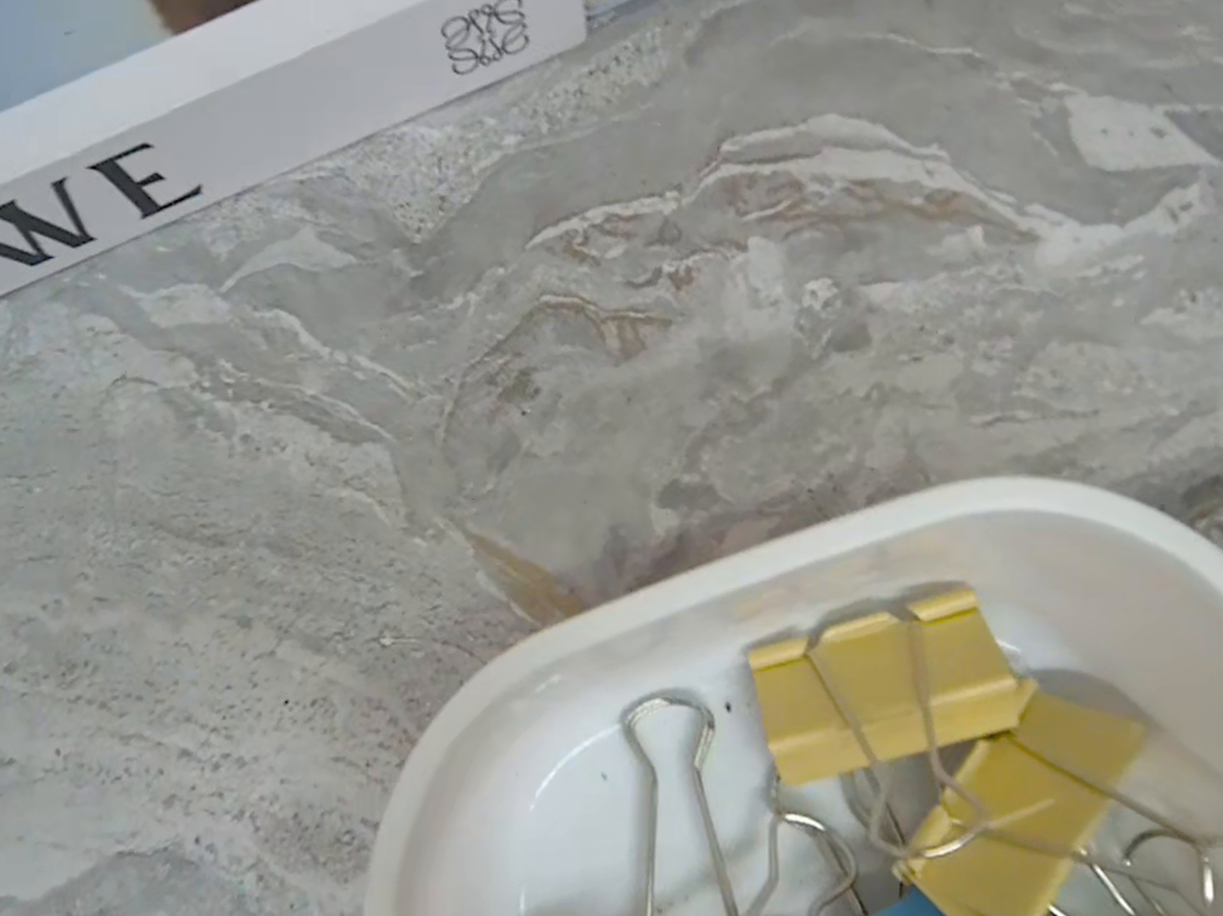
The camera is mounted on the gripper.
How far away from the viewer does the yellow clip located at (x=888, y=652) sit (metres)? Approx. 0.199 m
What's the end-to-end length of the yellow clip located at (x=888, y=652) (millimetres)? Approx. 49 mm
